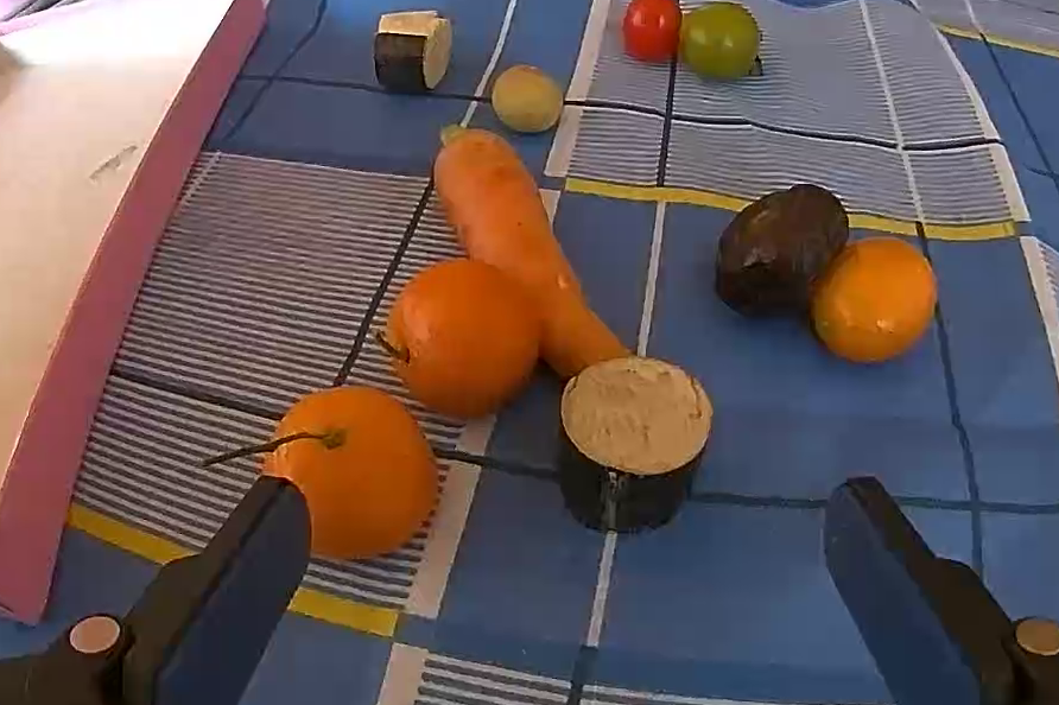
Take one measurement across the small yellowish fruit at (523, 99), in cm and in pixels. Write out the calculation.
True size ~ 2.8 cm
Edges: (487, 99), (563, 99)
Size in the image = 563 - 487 = 76 px
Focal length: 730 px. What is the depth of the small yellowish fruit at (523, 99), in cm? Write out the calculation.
Distance = focal length * true size / size in the image = 730 * 2.8 / 76 = 26.9 cm
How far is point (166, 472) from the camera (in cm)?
17.3
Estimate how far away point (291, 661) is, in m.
0.141
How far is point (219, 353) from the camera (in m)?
0.199
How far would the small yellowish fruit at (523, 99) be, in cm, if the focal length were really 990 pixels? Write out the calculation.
Distance = focal length * true size / size in the image = 990 * 2.8 / 76 = 36.5 cm
